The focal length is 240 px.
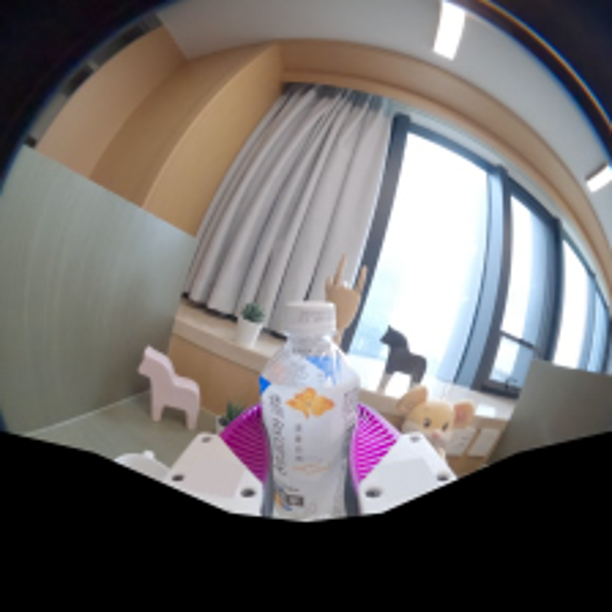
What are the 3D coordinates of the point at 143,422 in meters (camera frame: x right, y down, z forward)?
(-0.333, 0.239, 0.354)

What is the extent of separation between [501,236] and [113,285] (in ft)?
5.270

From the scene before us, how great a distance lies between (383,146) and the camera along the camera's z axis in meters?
0.901

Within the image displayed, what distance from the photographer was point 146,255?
14.43 inches

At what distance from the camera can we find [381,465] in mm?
75

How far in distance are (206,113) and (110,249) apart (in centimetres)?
68.4

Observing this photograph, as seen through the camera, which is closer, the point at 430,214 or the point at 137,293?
the point at 137,293

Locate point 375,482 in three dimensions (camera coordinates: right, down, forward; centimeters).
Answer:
(2.5, 6.3, 6.5)

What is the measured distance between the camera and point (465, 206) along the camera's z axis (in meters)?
1.091

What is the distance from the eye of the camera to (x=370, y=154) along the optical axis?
0.888m

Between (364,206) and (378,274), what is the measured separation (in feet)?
1.135

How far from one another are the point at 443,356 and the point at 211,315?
113.2 cm

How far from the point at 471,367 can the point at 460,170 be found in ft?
3.888

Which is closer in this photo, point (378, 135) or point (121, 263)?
point (121, 263)

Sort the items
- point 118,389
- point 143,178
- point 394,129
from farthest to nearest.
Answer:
point 394,129 → point 143,178 → point 118,389

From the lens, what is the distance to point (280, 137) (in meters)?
0.836

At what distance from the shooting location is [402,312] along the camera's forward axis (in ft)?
3.585

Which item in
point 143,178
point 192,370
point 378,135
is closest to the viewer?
point 192,370

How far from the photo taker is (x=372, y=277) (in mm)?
990

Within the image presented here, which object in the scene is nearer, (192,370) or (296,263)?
(192,370)

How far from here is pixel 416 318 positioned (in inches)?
43.11

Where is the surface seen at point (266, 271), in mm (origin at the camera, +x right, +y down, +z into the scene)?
(-138, -114, 805)

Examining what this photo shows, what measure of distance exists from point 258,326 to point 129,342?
0.295 m
